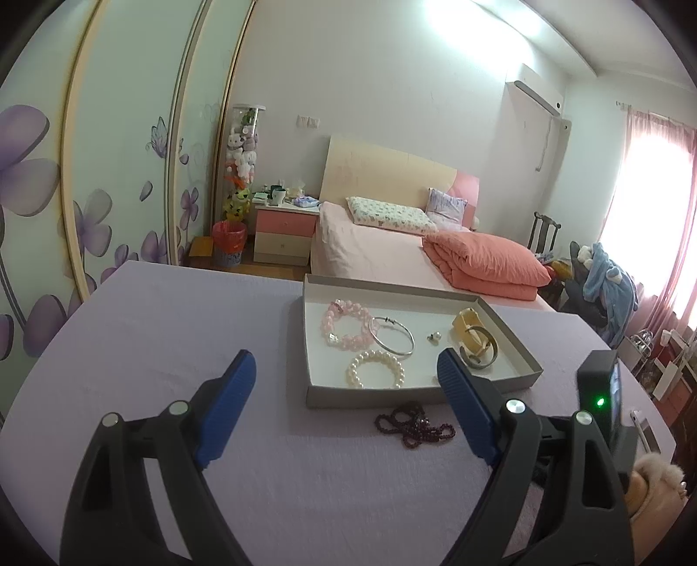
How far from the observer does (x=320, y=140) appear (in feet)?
6.292

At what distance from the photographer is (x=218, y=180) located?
1817 millimetres

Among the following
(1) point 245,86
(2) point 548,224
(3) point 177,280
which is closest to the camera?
(3) point 177,280

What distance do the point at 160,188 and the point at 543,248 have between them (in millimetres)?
3218

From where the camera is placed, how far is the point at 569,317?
1.909ft

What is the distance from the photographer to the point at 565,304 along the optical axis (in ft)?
5.636

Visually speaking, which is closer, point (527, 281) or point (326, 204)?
point (527, 281)

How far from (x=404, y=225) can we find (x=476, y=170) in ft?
3.844

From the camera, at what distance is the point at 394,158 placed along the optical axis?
2.030m

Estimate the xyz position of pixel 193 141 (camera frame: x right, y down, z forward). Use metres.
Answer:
(-0.932, -0.861, 1.246)

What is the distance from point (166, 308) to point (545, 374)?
587 mm

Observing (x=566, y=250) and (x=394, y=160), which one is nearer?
(x=394, y=160)

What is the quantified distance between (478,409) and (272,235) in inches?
76.62

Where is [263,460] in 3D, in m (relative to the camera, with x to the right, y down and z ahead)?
(-0.069, 0.144, 0.176)

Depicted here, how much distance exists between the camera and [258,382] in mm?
247

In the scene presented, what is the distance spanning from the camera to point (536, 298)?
142.8cm

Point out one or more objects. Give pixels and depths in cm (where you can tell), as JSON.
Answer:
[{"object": "pink bracelet", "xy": [344, 324]}, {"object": "pearl bracelet", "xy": [375, 369]}, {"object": "shallow tray", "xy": [375, 393], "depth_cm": 23.2}, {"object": "purple table", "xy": [174, 331], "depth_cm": 27.0}, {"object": "yellow cuff", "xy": [473, 335]}, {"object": "dark red necklace", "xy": [413, 427]}]

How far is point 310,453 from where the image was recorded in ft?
0.632
